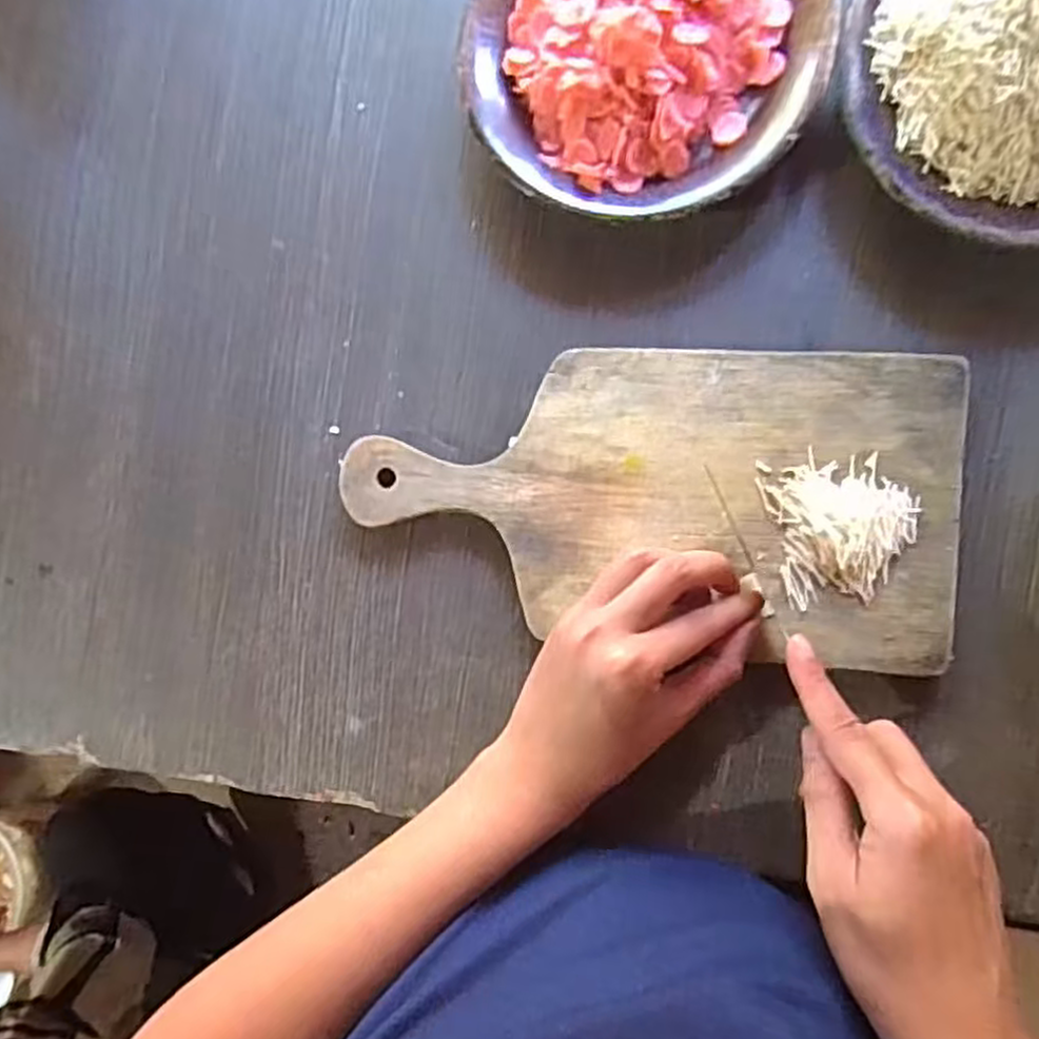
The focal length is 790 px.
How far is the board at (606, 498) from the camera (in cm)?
41.3
